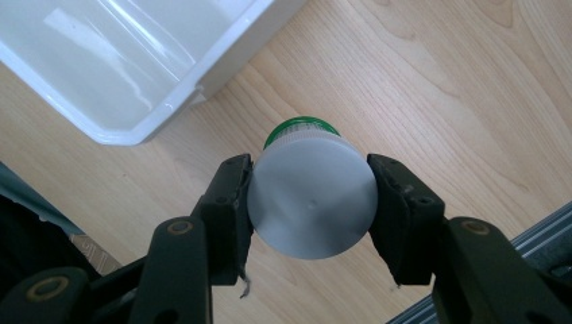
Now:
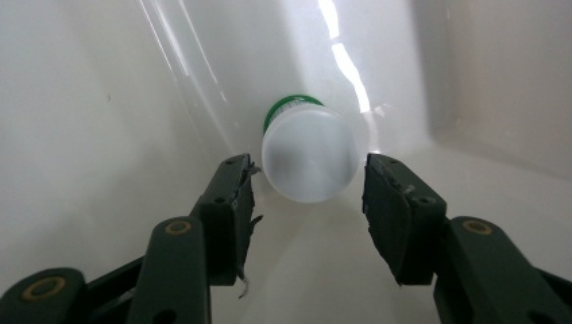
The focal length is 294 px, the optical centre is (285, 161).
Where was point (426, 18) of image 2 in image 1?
out of view
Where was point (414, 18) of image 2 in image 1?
out of view
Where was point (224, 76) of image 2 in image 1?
[157, 16]
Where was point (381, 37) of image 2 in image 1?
out of view
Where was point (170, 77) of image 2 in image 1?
[126, 32]
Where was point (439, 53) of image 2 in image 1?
out of view
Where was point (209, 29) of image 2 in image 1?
out of view
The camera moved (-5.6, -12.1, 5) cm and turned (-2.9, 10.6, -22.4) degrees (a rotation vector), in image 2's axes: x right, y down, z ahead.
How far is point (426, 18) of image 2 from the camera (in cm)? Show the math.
Same point in image 1: out of view, so can't triangulate
Estimated depth ≈ 15.5 cm
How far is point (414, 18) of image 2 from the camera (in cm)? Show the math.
Same point in image 1: out of view, so can't triangulate
Estimated depth ≈ 15.5 cm
